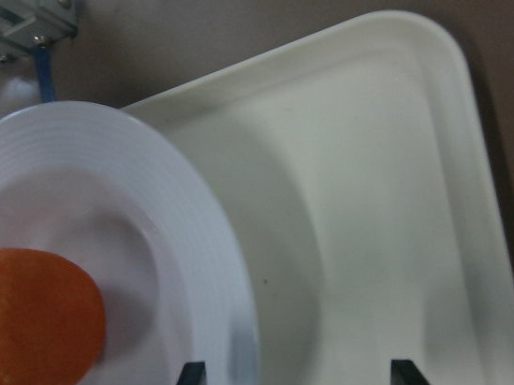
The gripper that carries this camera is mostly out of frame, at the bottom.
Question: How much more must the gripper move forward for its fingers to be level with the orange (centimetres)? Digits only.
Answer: 2.7

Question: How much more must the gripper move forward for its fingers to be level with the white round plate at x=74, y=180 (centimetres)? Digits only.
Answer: 6.0

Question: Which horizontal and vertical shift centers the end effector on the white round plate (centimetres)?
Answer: left by 10.5, up by 7.3

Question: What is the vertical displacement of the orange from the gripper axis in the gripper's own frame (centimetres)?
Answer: up by 2.0

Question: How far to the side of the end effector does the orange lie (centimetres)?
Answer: left by 11.1

